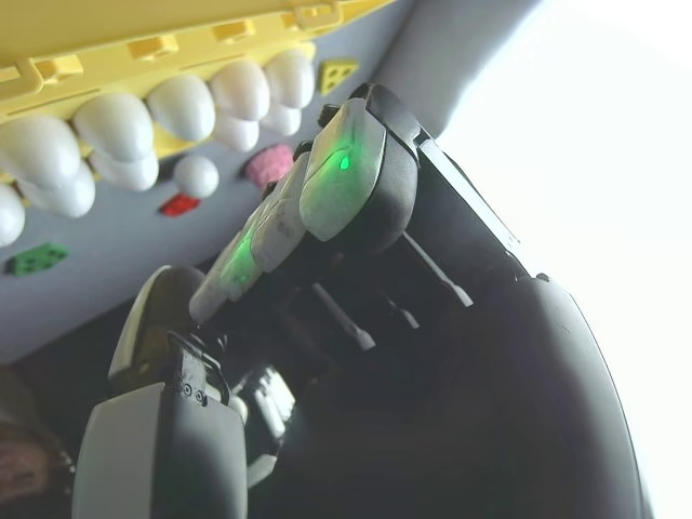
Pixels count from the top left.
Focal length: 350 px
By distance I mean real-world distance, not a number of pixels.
Pixel (158, 21) lies at a distance from pixel (311, 24) of about 7.1 cm.
The distance separating pixel (425, 21) and pixel (115, 118) is roughly 32.6 cm.
The distance between the lens and pixel (311, 24) is 17.2 cm.
Seen from the camera, pixel (484, 34) lies at a depth of 34.0 cm.
Relative to the camera, pixel (115, 118) sits at a depth of 20.3 cm.
From the viewpoint of this photo, pixel (425, 21) is 37.8 cm away.
The distance from the camera to pixel (413, 76) is 42.1 cm.
The real-world distance between pixel (413, 76) and pixel (138, 131) is approximately 31.9 cm.
